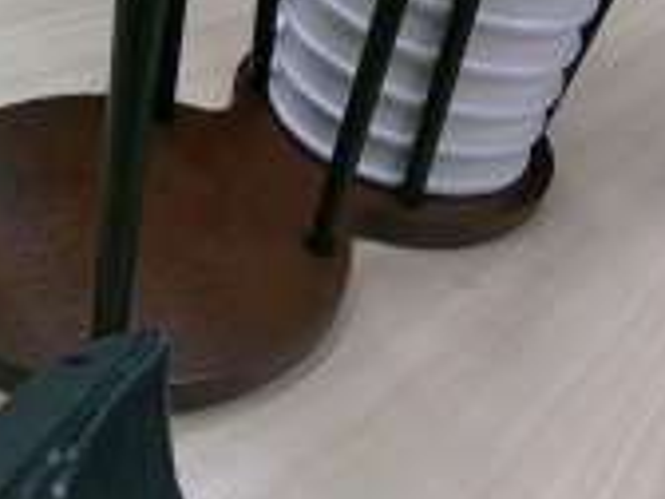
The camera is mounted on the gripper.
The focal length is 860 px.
Input: Work out how far point (401, 417) is from the camera's viewpoint. Answer in inches.
Output: ~8.0 inches.
Input: Order point (184, 271) and point (627, 299) by distance to the camera: which is closest?
Output: Point (184, 271).
Input: What's the 3D distance point (314, 251) to point (184, 271)? Answer in inches.
Output: ~1.3 inches.
Input: Please identify which of point (488, 239) and point (108, 148) is nearest the camera.
Output: Point (108, 148).
Input: Tell me how far it is between point (108, 148) and point (627, 299). Answer in inches.
Output: ~6.9 inches.
Input: Estimate depth: point (219, 310). Answer in inches.
Output: ~7.9 inches.
Input: how far is point (401, 417) from point (219, 310) in real life
Answer in inches.
Output: ~2.0 inches.
